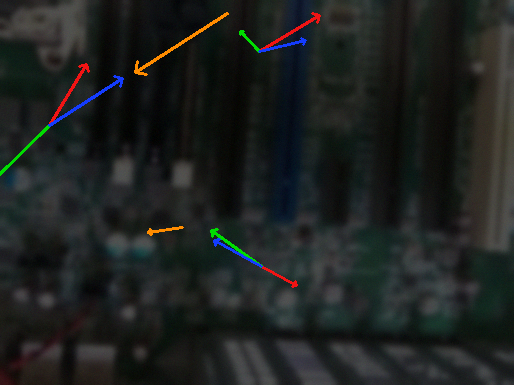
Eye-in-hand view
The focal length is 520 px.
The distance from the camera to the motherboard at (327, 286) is 20.3cm.
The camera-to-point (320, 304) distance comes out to 20.5cm.
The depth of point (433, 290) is 21.3cm.
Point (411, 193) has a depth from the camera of 20.9cm.
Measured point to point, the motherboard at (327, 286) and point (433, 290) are 4.4cm apart.
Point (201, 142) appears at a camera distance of 19.3cm.
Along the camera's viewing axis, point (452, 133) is 20.1cm out.
